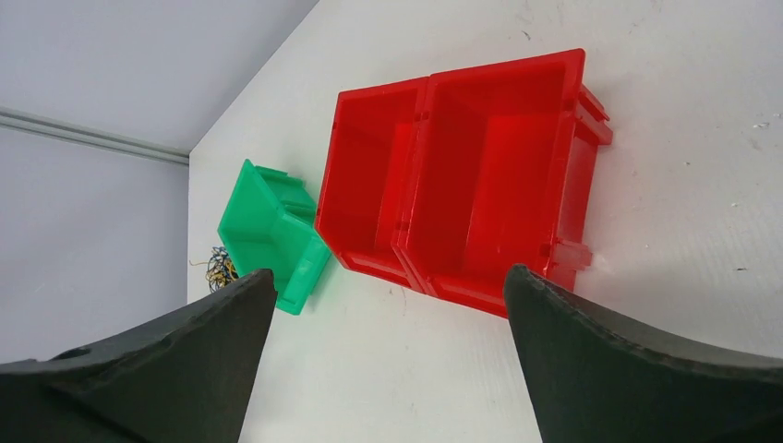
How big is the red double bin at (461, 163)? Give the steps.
Physical size ≈ 17.9 cm
Edges: (443, 298), (483, 67)
Apparent size = sqrt((483 - 443)^2 + (298 - 67)^2) = 234 px
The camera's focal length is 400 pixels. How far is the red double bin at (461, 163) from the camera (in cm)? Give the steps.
Depth = focal length * physical size / apparent size = 400 * 17.9 / 234 = 30.6 cm
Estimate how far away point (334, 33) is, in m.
0.570
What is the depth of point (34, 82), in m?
0.705
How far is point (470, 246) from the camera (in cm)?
35.6
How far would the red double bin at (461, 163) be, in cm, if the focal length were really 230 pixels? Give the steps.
Depth = focal length * physical size / apparent size = 230 * 17.9 / 234 = 17.6 cm
